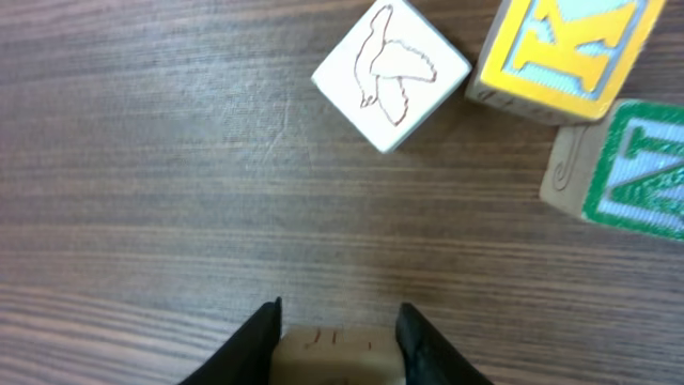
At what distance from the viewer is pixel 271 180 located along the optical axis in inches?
5.25

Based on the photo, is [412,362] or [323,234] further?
[323,234]

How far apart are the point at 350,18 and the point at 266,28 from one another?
0.031 meters

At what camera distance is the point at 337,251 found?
0.132m

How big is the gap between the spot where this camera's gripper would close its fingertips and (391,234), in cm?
4.1

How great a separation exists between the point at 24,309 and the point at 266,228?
0.481 ft

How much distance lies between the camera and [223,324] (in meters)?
0.149

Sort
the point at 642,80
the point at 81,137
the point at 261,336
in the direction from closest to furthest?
the point at 261,336 → the point at 642,80 → the point at 81,137

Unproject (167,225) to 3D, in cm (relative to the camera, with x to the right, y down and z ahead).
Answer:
(-7.3, 1.4, 14.8)

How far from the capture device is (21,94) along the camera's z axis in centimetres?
15.6

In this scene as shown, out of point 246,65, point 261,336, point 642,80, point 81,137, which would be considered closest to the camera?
point 261,336

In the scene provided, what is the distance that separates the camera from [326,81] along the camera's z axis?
9.3 centimetres

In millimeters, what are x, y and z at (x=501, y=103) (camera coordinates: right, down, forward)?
(47, -26, 100)

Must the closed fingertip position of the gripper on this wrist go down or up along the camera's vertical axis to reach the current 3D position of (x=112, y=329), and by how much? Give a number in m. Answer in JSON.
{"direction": "down", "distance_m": 0.031}

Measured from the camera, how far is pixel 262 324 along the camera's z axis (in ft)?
0.254

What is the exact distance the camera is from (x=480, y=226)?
0.388ft

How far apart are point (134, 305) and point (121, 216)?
4.2 centimetres

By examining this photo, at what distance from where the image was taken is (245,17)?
126mm

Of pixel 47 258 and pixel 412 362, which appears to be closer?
pixel 412 362

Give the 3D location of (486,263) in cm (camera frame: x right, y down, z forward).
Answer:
(5.1, 2.5, 12.0)

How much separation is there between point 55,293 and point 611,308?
238 millimetres

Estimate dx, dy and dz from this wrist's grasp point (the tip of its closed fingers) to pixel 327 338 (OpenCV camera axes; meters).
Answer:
(-0.002, -0.001, -0.014)

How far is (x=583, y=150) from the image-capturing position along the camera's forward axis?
88 millimetres

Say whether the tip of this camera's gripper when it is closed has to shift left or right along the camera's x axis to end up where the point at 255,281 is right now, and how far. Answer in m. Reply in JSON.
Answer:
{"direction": "left", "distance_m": 0.034}

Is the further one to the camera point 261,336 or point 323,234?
point 323,234

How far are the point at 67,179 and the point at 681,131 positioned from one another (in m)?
0.216

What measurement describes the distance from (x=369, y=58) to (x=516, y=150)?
5.9cm
